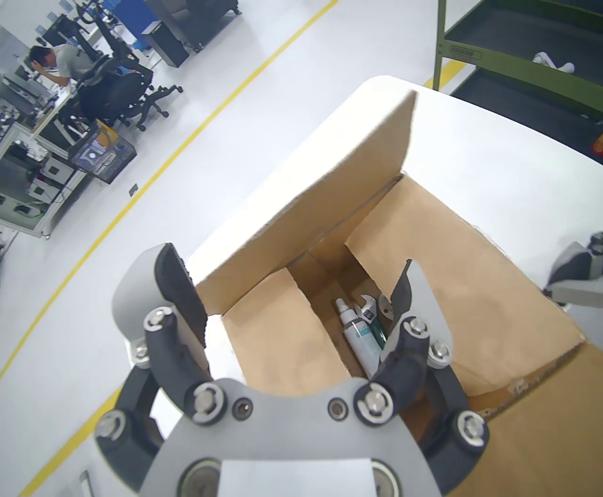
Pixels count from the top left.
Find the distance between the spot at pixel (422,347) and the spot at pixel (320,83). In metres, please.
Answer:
Approximately 1.914 m
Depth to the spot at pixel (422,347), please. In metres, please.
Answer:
Approximately 0.077 m
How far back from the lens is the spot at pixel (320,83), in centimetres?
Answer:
Approximately 155.1 cm
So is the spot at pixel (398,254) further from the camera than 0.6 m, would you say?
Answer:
Nope
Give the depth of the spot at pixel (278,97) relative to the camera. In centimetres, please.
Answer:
Approximately 167.7 cm
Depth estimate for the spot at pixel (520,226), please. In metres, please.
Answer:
Approximately 0.339 m
